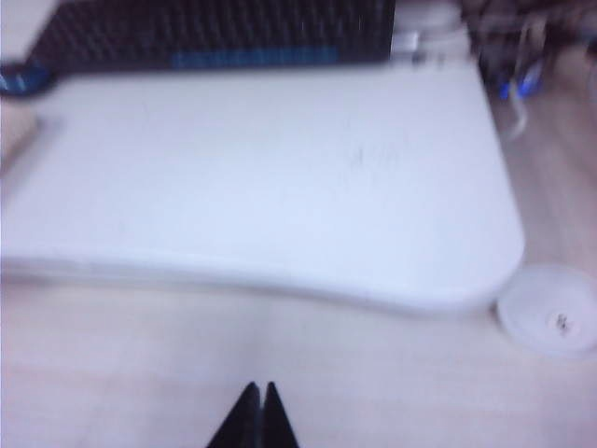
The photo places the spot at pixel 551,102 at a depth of 16.1 inches.
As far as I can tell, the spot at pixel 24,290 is 13.6 inches from the camera.
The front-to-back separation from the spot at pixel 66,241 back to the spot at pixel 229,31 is 6.3 inches.
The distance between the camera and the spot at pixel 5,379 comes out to 11.8 inches.
